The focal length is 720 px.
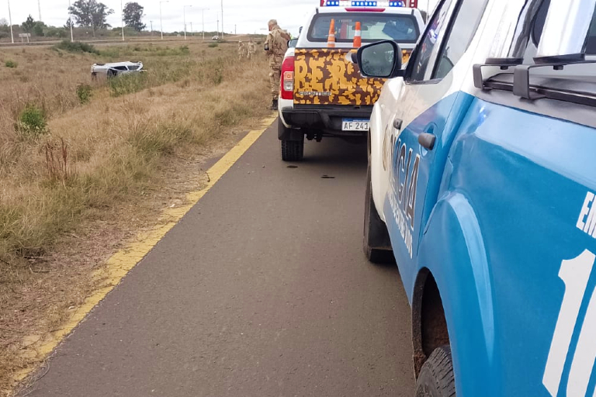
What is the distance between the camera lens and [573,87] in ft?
5.26

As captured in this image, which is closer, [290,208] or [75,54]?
[290,208]

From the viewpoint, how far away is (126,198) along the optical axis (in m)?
6.58

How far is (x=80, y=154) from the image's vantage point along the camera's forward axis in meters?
7.84

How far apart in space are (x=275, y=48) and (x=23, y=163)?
8.08 metres

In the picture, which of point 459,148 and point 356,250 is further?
point 356,250

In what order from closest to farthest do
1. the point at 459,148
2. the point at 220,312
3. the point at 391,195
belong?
the point at 459,148
the point at 391,195
the point at 220,312

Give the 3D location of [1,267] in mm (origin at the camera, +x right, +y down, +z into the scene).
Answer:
(-1901, 446, 4582)

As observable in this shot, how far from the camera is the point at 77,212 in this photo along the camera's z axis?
5895 millimetres

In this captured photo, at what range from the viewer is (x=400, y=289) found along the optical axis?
4.52m

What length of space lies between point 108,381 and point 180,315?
2.59 feet

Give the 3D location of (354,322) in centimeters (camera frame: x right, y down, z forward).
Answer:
(32, 70, 405)

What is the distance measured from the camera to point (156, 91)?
17.7 metres

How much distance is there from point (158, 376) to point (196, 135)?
21.6 feet

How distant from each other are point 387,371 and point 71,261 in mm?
2523

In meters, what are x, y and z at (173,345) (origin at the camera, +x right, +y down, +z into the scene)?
(-0.65, 0.77, 3.73)

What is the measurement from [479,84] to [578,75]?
34 cm

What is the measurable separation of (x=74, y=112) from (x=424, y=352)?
13.7m

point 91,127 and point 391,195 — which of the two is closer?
point 391,195

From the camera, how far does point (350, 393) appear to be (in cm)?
329

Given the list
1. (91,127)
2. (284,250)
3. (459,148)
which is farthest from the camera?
(91,127)

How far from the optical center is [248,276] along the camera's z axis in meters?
4.73

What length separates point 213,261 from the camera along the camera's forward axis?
499 cm
